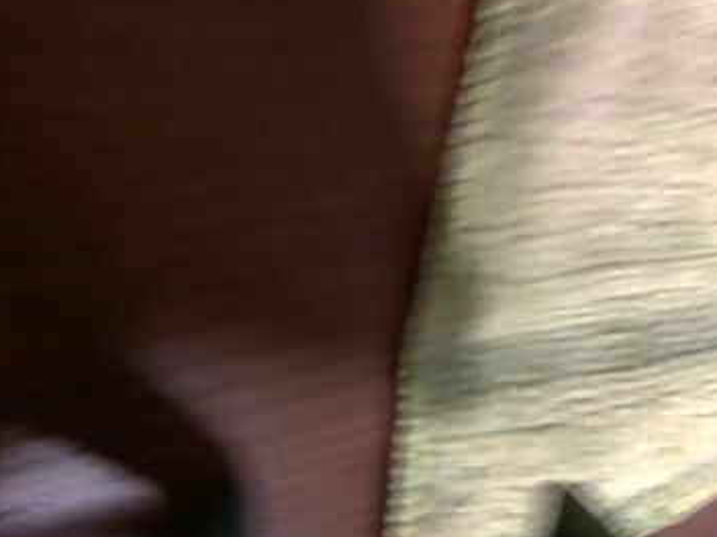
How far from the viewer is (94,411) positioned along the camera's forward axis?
0.262 feet

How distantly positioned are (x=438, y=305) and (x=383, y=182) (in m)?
0.023

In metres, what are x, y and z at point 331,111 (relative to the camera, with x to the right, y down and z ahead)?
(-0.003, -0.020, 0.085)

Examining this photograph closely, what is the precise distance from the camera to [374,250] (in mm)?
95

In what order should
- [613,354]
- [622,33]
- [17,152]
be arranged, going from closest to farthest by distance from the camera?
[17,152] → [622,33] → [613,354]

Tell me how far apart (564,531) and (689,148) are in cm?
8.2

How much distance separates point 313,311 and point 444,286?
0.076ft

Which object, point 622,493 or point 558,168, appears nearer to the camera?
point 558,168

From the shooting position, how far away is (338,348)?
0.097m

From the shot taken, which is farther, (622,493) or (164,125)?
(622,493)

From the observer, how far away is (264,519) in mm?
99

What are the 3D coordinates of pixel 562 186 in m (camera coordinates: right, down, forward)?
(0.035, -0.014, 0.111)

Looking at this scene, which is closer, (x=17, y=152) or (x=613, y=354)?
(x=17, y=152)

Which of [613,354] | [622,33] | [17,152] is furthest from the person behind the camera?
[613,354]

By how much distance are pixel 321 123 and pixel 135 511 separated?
0.055 m

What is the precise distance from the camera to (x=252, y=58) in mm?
77

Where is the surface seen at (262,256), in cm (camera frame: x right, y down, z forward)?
(-1.2, -0.2, 8.6)

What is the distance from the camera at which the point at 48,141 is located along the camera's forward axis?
6.8 centimetres

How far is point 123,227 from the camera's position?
0.075 meters

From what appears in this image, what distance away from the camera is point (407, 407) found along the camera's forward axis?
108 mm

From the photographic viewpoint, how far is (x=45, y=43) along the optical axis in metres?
0.066

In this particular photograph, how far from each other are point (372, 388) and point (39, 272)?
5.1cm
